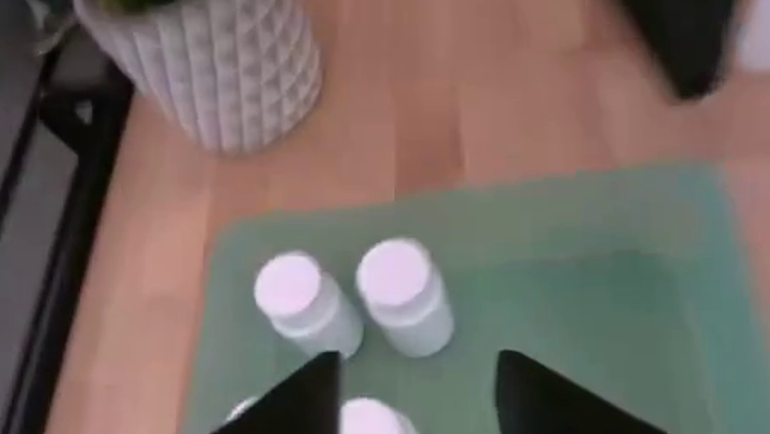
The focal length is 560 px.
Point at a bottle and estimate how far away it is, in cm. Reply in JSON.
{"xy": [398, 282], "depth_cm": 25.6}
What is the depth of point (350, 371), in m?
0.094
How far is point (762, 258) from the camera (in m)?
0.282
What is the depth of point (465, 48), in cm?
40.8
